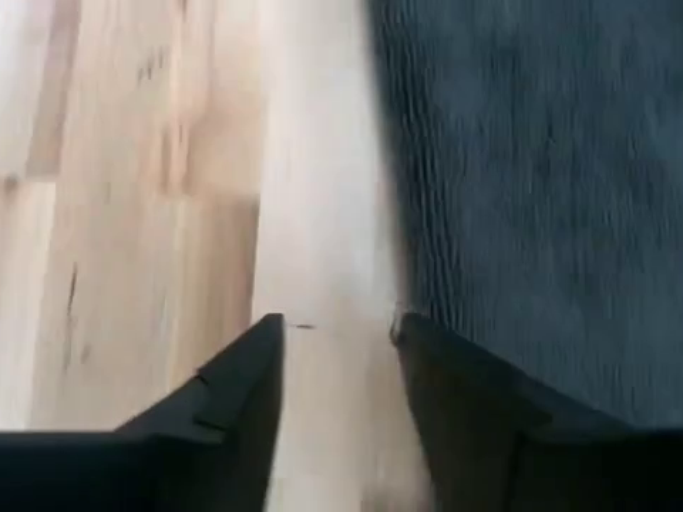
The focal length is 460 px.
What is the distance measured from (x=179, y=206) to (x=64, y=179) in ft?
0.174

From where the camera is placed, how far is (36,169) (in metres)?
0.186

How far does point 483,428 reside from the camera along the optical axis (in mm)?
70

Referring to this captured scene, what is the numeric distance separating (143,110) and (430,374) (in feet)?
0.542

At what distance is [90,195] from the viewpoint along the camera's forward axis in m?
0.183

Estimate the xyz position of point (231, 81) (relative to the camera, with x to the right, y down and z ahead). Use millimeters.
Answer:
(-47, -73, 190)

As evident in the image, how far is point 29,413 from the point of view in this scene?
0.170m

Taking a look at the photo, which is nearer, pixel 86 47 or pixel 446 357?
pixel 446 357

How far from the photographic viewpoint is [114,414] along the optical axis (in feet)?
0.555

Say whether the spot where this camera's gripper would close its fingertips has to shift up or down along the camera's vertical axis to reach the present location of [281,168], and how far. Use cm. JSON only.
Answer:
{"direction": "up", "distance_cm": 5.4}

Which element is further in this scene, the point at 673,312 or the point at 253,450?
the point at 673,312

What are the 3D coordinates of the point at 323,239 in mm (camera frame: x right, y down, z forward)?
(-7, -7, 183)

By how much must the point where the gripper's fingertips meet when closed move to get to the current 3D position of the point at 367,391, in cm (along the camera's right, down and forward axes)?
(0.8, 3.3, 6.7)

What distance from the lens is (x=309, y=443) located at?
0.170 metres

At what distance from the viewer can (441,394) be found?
84 mm

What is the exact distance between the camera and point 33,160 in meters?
0.186

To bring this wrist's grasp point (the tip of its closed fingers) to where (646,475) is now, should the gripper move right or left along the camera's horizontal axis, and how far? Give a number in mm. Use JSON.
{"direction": "right", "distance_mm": 26}

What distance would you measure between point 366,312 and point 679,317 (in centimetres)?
11.8

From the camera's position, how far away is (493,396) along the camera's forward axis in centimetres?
6.9

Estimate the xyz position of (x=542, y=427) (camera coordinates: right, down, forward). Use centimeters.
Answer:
(2.5, 2.2, 6.1)

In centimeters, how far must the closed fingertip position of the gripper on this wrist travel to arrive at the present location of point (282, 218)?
8.3

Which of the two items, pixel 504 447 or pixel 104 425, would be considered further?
pixel 104 425

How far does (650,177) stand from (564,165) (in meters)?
0.034

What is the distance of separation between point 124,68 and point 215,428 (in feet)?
0.618

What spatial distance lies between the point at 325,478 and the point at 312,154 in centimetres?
12.4
